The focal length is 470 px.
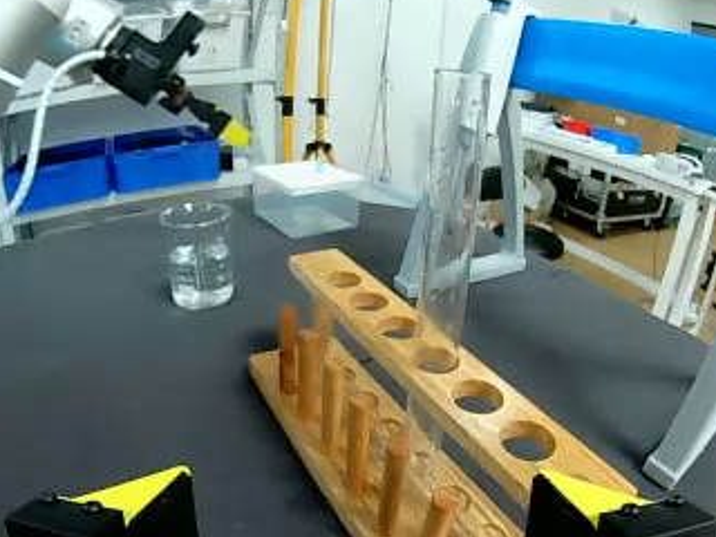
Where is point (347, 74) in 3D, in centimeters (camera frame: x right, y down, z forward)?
(-5.8, -107.5, 246.9)

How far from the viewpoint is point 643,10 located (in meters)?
3.594

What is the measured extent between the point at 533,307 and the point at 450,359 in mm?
266

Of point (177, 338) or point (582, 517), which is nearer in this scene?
point (582, 517)

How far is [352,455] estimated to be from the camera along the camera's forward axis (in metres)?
0.207

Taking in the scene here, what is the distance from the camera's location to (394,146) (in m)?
2.799

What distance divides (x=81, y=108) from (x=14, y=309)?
1896 mm

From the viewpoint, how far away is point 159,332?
0.372 metres

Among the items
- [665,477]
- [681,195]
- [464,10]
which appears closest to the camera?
[665,477]

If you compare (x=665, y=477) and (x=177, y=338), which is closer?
(x=665, y=477)

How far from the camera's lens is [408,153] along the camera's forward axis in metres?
2.870

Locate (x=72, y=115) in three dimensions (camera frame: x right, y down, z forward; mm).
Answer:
(-1319, -740, 1830)

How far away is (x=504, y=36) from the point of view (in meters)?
0.333

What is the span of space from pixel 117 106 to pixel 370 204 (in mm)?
1815

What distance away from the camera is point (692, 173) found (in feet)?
5.059

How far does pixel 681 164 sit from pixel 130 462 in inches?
74.40

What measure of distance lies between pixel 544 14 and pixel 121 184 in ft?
10.309

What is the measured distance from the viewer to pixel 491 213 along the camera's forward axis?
241.5 centimetres

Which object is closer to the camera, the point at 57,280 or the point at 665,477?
the point at 665,477

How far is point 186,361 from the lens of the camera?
13.28 inches

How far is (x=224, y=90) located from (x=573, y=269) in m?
2.117

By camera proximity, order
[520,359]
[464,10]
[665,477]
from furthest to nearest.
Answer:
[464,10] → [520,359] → [665,477]

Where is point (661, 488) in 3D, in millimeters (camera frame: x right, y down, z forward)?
(189, 132, 225)
